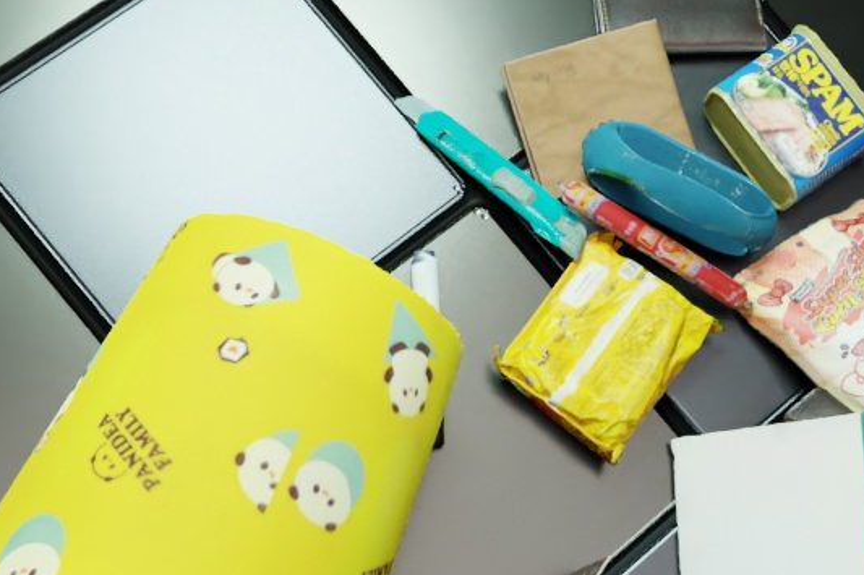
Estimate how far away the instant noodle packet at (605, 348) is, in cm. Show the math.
Endpoints: (663, 280), (551, 419)
True size ≈ 11.8 cm
Apparent size = sqrt((663 - 551)^2 + (419 - 280)^2) = 179 px
Focal length ≈ 1490 px
Depth = focal length * true size / apparent size = 1490 * 11.8 / 179 = 98.2 cm
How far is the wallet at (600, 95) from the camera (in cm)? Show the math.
Endpoints: (518, 134), (676, 85)
True size ≈ 11.3 cm
Apparent size = sqrt((676 - 518)^2 + (134 - 85)^2) = 165 px
Depth = focal length * true size / apparent size = 1490 * 11.3 / 165 = 102.0 cm
